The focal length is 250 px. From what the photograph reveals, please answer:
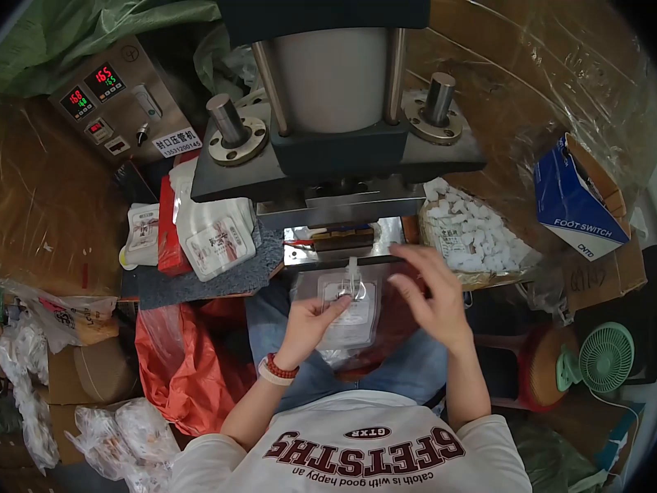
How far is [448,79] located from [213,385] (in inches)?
28.64

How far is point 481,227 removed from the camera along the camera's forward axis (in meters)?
0.41

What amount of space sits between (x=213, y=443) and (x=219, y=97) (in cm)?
40.6

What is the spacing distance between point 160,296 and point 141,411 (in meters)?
0.54

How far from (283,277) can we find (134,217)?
43.1 cm

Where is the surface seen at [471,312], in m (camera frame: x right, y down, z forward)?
(0.681, 0.301, 1.028)

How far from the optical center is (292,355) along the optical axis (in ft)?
1.07

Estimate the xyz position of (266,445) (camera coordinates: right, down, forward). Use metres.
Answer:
(-0.078, 0.261, 0.248)

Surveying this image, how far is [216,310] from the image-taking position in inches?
26.91

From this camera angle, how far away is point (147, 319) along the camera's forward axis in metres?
0.60

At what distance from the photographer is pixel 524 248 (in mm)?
345

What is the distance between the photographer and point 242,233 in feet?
1.47

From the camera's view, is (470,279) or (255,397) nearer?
(255,397)

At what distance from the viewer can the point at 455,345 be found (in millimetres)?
256

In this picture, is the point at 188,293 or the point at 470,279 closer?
the point at 470,279

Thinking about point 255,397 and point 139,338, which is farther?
point 139,338

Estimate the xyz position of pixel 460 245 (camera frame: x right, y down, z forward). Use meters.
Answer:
(0.239, -0.003, 0.415)

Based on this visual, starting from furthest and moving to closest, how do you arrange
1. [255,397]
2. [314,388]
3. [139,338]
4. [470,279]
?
1. [139,338]
2. [314,388]
3. [470,279]
4. [255,397]

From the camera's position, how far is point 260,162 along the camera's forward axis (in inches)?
7.51

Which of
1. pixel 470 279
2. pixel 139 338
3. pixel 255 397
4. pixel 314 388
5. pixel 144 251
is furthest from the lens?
pixel 139 338

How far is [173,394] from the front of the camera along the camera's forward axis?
0.45 metres

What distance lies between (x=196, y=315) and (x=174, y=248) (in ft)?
0.83

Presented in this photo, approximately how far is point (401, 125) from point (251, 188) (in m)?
0.12
